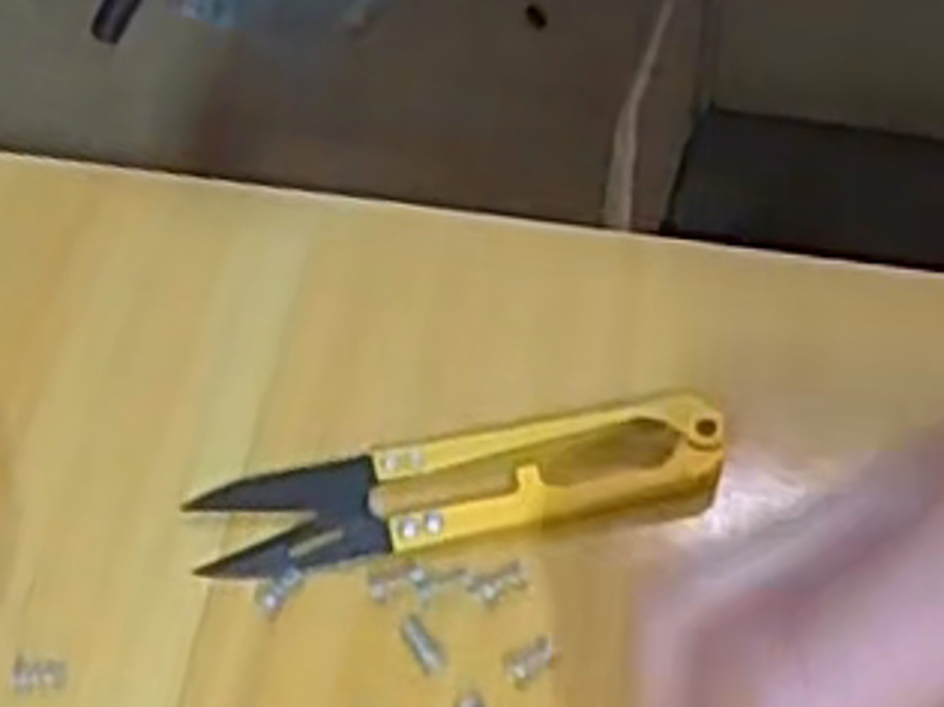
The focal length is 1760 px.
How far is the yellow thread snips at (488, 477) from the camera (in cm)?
35.1
